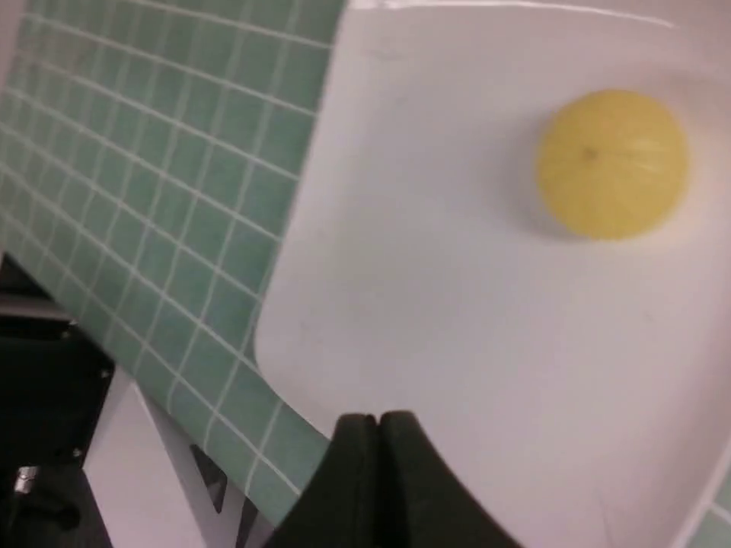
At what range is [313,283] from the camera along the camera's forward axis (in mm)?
404

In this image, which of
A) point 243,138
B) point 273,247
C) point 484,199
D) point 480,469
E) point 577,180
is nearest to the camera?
point 577,180

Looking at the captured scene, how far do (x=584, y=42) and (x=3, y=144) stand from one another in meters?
0.672

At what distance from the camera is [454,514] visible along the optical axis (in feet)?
0.269

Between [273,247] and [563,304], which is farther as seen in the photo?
[273,247]

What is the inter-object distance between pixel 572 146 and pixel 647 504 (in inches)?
5.56

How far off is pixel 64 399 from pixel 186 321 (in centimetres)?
12.5

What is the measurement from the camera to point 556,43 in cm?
32.2

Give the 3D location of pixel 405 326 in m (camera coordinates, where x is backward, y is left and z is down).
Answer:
(-0.359, -0.021, 0.028)

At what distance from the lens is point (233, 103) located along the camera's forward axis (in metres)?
0.502

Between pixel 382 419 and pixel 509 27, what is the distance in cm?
27.6

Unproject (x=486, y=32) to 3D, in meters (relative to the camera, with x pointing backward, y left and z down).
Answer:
(-0.346, -0.059, -0.119)

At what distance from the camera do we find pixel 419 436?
0.342 feet

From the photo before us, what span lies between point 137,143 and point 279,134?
0.592 ft

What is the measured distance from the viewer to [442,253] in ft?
1.155

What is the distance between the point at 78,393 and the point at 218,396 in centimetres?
15.3

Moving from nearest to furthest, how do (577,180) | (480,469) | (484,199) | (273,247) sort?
(577,180), (480,469), (484,199), (273,247)

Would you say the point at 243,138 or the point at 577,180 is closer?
the point at 577,180

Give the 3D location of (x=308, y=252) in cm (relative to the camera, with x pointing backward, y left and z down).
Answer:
(-40.6, 3.3, -1.3)

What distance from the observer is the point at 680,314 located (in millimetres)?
276

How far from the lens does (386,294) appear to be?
1.219 feet

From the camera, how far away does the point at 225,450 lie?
443 millimetres

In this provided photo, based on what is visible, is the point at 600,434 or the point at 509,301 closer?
the point at 600,434
